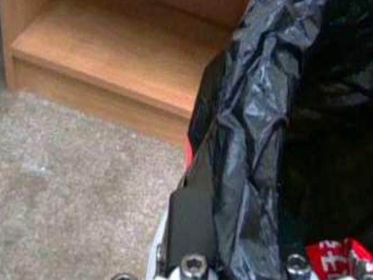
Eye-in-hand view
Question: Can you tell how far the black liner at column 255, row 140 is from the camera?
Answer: 4.1 inches

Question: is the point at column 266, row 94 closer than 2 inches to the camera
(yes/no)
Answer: No

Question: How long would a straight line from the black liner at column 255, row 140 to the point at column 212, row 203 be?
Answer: 0.8 inches

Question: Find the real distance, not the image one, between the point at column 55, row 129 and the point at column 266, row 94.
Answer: 21.6 inches

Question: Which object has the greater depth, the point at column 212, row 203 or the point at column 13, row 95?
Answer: The point at column 13, row 95

